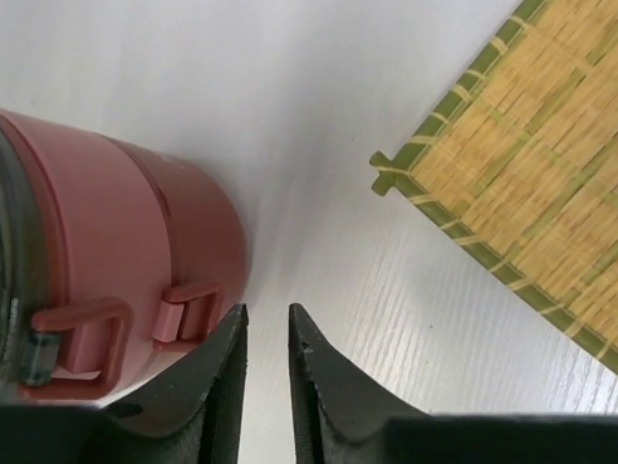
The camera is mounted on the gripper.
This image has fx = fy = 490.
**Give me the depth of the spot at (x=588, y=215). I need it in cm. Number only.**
25.2

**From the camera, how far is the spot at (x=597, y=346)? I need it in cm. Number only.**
24.4

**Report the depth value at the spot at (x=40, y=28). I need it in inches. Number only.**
15.4

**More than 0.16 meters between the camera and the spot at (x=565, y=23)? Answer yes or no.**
Yes.

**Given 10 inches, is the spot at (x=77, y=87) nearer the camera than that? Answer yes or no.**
No.

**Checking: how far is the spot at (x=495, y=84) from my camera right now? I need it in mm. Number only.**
265

